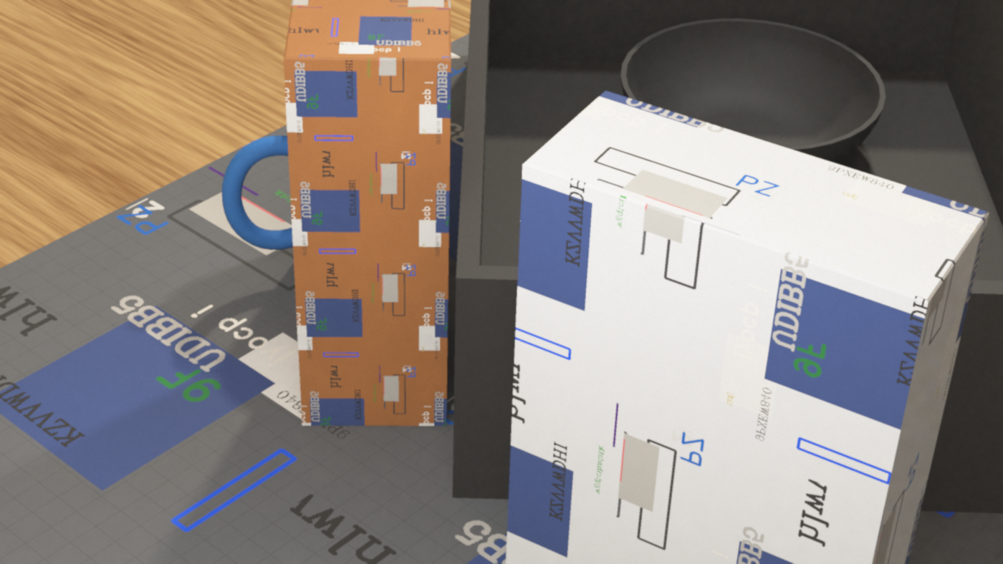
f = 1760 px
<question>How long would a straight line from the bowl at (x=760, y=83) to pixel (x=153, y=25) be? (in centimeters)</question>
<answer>Somewhere around 150.9 cm.</answer>
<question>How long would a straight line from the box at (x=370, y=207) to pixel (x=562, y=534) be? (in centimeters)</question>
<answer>Somewhere around 16.2 cm.</answer>
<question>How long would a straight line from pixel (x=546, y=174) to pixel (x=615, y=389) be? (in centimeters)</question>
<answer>Somewhere around 8.6 cm.</answer>
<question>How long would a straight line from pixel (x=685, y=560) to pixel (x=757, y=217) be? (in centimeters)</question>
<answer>Somewhere around 14.9 cm.</answer>
